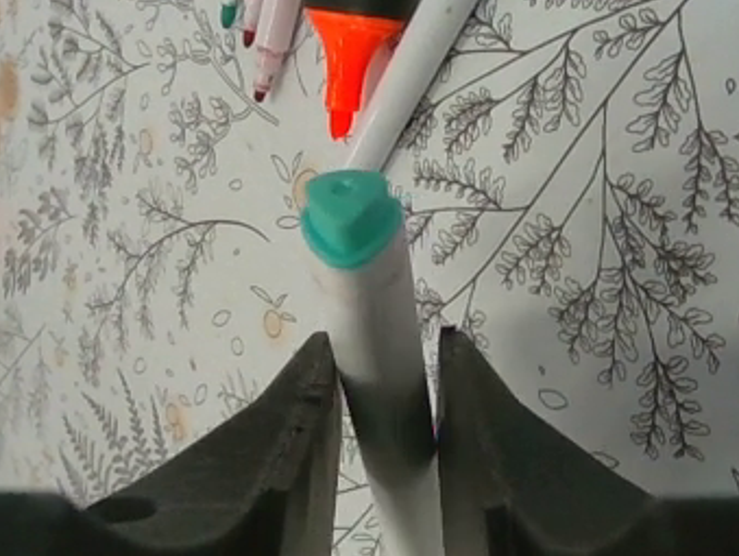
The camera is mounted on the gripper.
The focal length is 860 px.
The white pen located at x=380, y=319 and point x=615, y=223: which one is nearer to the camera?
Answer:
Of the white pen located at x=380, y=319 and point x=615, y=223, the camera is closer to the white pen located at x=380, y=319.
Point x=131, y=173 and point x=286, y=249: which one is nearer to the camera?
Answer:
Of point x=131, y=173 and point x=286, y=249, the camera is closer to point x=286, y=249.
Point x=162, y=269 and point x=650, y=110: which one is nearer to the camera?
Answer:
Of point x=162, y=269 and point x=650, y=110, the camera is closer to point x=650, y=110.
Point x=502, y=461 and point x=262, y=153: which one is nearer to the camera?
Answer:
Of point x=502, y=461 and point x=262, y=153, the camera is closer to point x=502, y=461.
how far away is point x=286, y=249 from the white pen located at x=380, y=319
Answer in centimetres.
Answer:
Taking depth into account, the white pen located at x=380, y=319 and point x=286, y=249 are 11.7 centimeters apart.
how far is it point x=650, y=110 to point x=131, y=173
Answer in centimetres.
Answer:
The estimated distance from point x=131, y=173 to point x=650, y=110 is 20.6 centimeters.
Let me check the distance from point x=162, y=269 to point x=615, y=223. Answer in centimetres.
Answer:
The real-world distance between point x=162, y=269 and point x=615, y=223 is approximately 18.2 centimeters.
